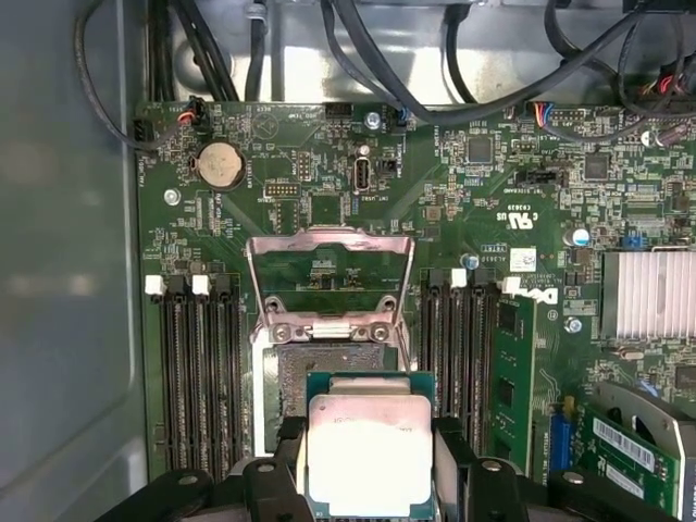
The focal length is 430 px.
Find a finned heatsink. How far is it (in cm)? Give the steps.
Location: (647, 299)
Opposite edges: (648, 252), (648, 338)
Span in pixels = 338 − 252 = 86 px
Real span ≈ 4.2 cm
Distance = focal length × real span ÷ span in pixels = 430 × 4.2 ÷ 86 = 21.0 cm
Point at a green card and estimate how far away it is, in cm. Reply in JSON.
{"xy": [642, 450], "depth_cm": 16.0}
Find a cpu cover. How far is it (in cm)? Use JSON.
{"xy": [332, 241], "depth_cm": 20.6}
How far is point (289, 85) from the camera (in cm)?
21.5
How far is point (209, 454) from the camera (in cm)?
20.9
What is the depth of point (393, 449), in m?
0.149
